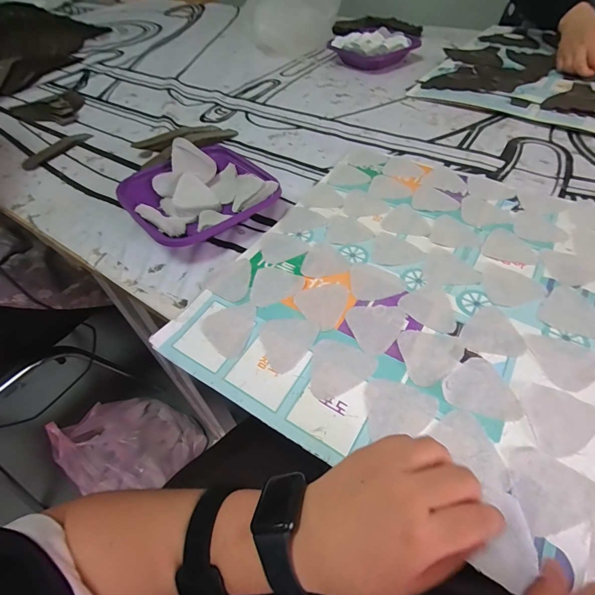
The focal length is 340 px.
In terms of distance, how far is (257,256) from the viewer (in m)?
0.425

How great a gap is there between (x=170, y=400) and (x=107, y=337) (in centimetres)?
27.3

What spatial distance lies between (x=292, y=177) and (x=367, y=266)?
8.68 inches

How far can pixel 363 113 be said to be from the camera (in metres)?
0.664

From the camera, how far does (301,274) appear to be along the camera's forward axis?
0.405m

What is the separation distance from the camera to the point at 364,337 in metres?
0.345

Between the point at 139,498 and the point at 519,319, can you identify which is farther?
the point at 519,319

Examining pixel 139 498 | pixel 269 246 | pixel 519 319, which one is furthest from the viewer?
pixel 269 246

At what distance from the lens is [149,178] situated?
495 millimetres

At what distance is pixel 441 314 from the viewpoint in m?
0.353

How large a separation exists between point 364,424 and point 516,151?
1.710ft

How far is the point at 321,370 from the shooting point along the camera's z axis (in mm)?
325

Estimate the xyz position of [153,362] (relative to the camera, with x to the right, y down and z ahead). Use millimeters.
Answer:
(-420, 191, 998)

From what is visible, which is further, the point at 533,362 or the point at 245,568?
the point at 533,362

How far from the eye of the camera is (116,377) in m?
0.961

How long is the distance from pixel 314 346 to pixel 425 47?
35.66 inches

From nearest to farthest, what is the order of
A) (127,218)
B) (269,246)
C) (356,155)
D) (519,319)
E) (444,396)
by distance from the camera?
(444,396) < (519,319) < (269,246) < (127,218) < (356,155)

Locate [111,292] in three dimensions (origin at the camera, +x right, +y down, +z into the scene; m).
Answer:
(-0.265, -0.007, 0.488)

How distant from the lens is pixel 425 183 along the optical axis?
508 mm

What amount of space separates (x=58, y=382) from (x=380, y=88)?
1.008 m

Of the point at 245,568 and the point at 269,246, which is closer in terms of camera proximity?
the point at 245,568

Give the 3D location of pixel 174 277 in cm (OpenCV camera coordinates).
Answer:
(-15.1, -2.5, 42.2)

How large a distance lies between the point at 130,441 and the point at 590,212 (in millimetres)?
991
